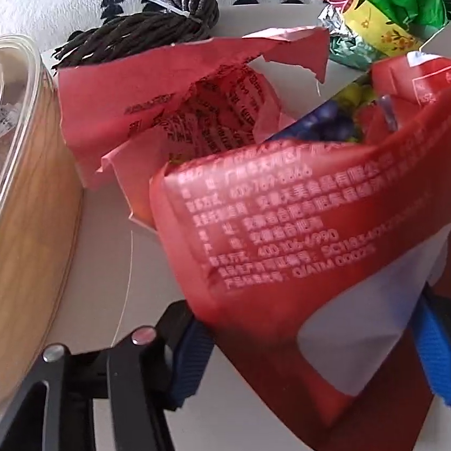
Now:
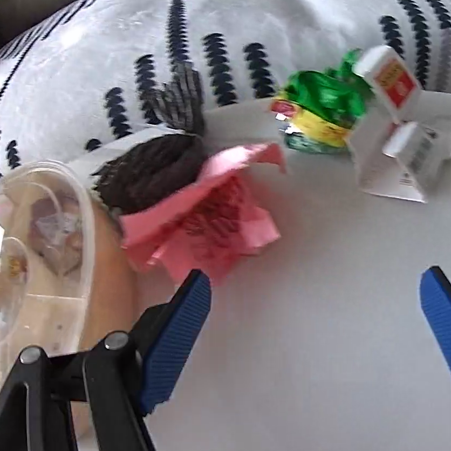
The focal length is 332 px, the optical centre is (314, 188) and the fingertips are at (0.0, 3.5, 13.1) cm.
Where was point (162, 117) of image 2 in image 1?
out of view
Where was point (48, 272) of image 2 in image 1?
out of view
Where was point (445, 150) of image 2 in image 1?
out of view
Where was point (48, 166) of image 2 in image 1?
[10, 42]
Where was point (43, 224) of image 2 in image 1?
out of view
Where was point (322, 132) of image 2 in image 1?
[382, 36]
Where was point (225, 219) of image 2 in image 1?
[225, 129]
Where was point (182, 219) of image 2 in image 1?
[163, 111]
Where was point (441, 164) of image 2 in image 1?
out of view
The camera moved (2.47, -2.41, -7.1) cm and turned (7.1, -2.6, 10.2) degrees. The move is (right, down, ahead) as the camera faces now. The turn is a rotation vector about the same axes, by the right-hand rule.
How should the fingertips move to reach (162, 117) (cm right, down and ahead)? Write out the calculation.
Match in image 1: out of view, so can't triangulate
Depth ≈ 26.8 cm
Right of the camera ≈ -13.6 cm
Down from the camera ≈ -6.3 cm
From the fingertips = (right, down, depth) - fingertips = (-13.6, -6.3, 26.8) - (0.0, 3.5, 13.1) = (-13.6, -9.8, 13.7) cm
Between the fingers? no
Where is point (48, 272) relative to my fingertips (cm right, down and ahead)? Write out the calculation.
Match in image 1: out of view, so can't triangulate
Depth ≈ 19.3 cm
Right of the camera ≈ -21.0 cm
Down from the camera ≈ 6.7 cm
From the fingertips = (right, down, depth) - fingertips = (-21.0, 6.7, 19.3) - (0.0, 3.5, 13.1) = (-21.0, 3.2, 6.2) cm
Between the fingers? no
